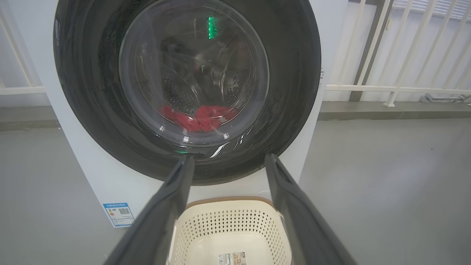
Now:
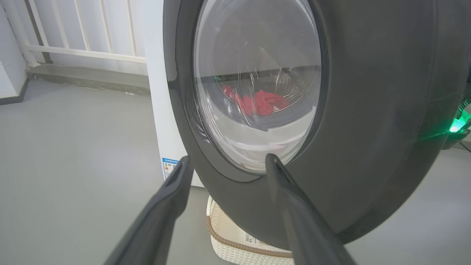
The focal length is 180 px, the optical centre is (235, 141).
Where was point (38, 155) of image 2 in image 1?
out of view
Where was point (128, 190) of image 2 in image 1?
[70, 248]
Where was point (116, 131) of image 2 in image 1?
[48, 178]
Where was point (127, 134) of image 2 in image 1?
[63, 178]
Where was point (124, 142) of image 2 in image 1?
[60, 189]
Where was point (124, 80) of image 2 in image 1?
[53, 114]
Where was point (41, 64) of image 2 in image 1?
out of view
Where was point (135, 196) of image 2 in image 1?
[79, 254]
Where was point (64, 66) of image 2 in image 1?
out of view
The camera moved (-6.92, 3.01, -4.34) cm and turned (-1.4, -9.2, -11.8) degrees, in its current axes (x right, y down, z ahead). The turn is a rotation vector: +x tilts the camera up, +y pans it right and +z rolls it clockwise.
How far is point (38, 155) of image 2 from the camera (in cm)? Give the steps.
Match in image 1: out of view, so can't triangulate
Depth ≈ 61.6 cm
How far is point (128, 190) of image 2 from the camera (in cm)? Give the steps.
Match in image 1: (70, 248)
Lens distortion: too large to triangulate
Depth ≈ 58.9 cm
